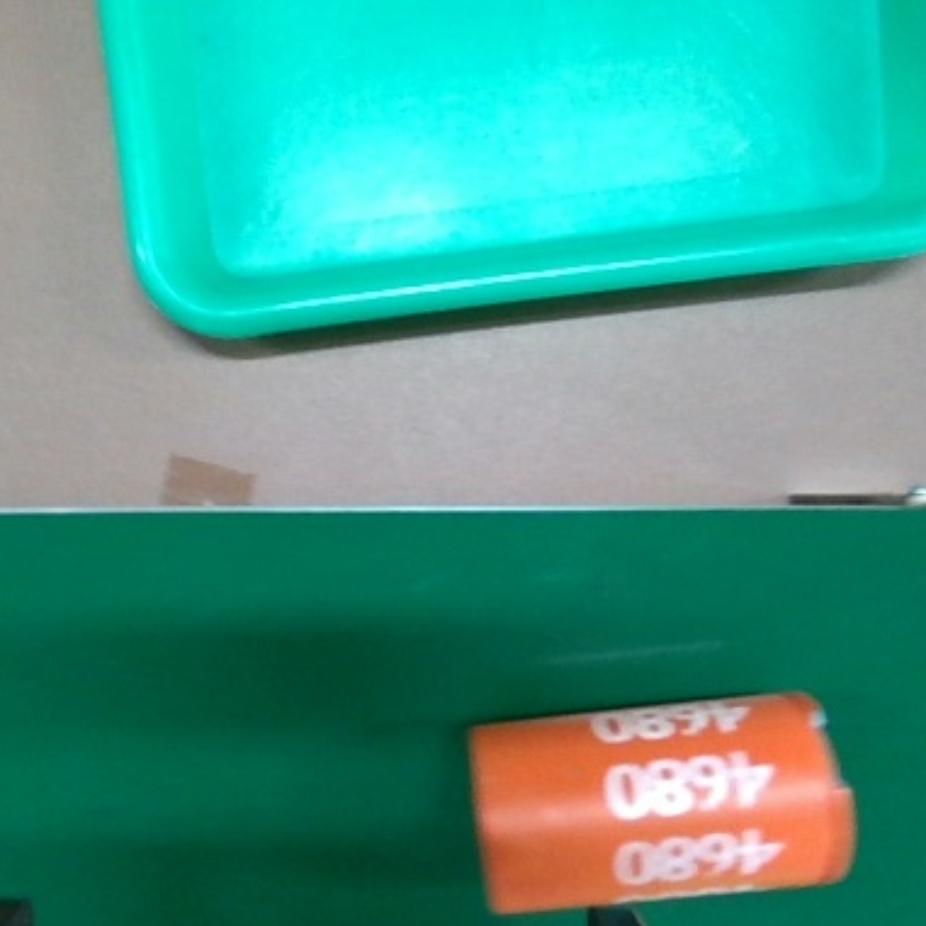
Determine whether the orange cylinder at 696,795 is narrower than 19 millimetres. no
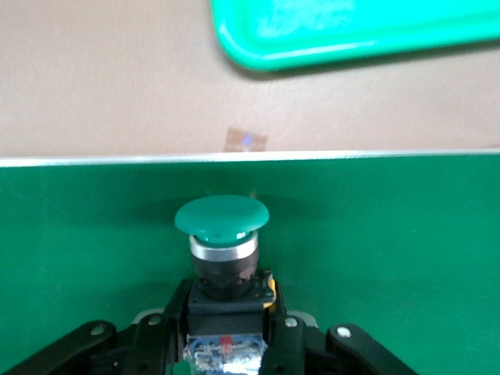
Determine whether the green-capped button at 221,220 is narrower than 80 millimetres. yes
